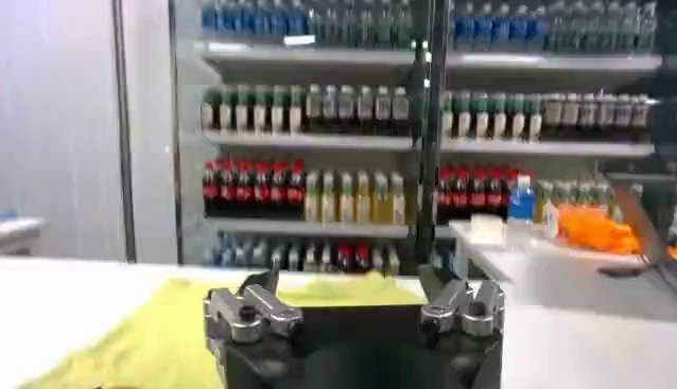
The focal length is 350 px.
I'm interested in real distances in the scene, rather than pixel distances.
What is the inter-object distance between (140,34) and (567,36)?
6.604ft

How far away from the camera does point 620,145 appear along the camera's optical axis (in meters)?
1.386

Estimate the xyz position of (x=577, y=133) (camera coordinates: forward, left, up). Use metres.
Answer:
(1.419, -0.979, 0.251)

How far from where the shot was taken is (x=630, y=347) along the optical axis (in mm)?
434

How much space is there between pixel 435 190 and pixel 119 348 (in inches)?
43.19

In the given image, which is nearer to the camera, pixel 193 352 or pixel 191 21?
pixel 193 352

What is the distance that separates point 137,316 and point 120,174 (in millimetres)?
1918

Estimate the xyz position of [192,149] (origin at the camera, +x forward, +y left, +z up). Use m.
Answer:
(1.450, 0.599, 0.182)

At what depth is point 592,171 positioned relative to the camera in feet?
4.675

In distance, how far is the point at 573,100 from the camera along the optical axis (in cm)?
137.3

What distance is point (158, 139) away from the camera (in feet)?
6.525

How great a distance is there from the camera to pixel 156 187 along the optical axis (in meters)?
2.053

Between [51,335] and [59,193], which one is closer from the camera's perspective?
[51,335]

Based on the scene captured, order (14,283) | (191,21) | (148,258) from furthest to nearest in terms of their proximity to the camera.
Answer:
(148,258), (191,21), (14,283)

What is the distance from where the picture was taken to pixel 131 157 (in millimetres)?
2024

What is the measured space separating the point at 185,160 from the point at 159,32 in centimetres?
88.7

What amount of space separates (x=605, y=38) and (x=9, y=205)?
3161 mm

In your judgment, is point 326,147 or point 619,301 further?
point 326,147

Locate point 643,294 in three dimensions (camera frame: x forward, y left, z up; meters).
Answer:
(0.581, -0.518, -0.169)

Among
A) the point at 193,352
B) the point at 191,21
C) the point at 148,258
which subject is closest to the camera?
the point at 193,352

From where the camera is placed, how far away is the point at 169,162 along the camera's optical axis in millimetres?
2007

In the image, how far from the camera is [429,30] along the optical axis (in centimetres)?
122.8

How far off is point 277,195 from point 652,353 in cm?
113.2
